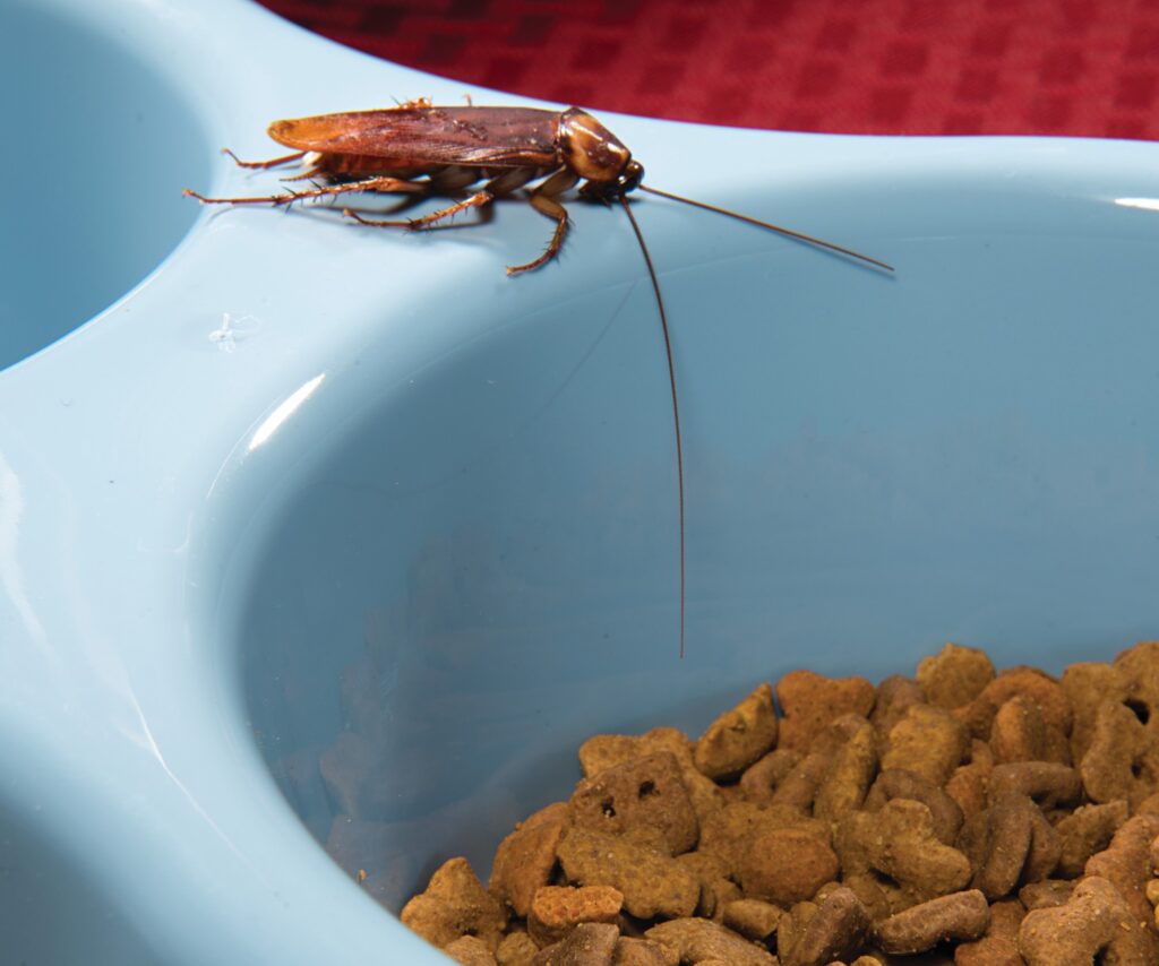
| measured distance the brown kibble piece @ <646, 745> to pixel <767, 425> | 3cm |
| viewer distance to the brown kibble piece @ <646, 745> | 22cm |
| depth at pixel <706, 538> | 21cm |
